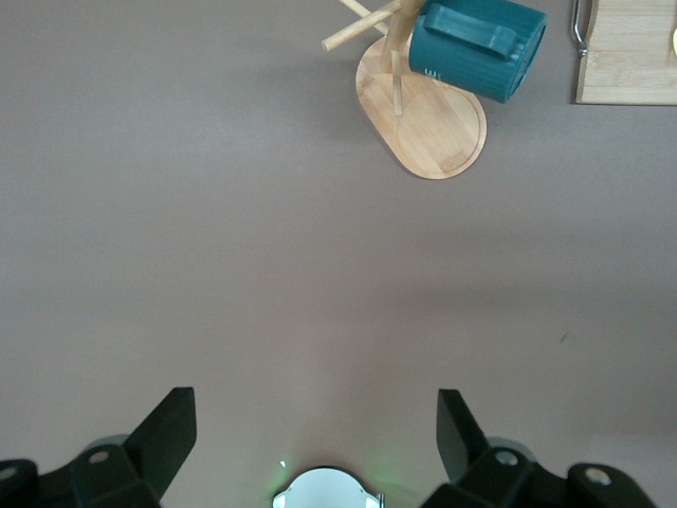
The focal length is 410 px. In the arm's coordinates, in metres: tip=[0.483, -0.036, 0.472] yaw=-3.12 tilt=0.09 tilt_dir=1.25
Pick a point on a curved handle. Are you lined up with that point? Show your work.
Curved handle: pixel (447, 21)
Where the gripper would land: (344, 246)
Gap right in the image ≈ 0.095 m
Gap up in the image ≈ 0.221 m
Image right, in the arm's axes = (cos(yaw), sin(yaw)) = (cos(-3.12), sin(-3.12)) = (-1.000, -0.022)
Image up, in the arm's axes = (-sin(yaw), cos(yaw)) = (0.022, -1.000)
Move = gap right × image right + gap up × image up = 0.095 × (-1.000, -0.022) + 0.221 × (0.022, -1.000) = (-0.090, -0.223) m
Target = tip + move = (0.483, -0.036) + (-0.090, -0.223) = (0.393, -0.259) m
Distance to move = √((-0.090)² + (-0.223)²) = 0.240 m
Lined up (within 0.02 m)? 0.240 ≥ 0.02, so no
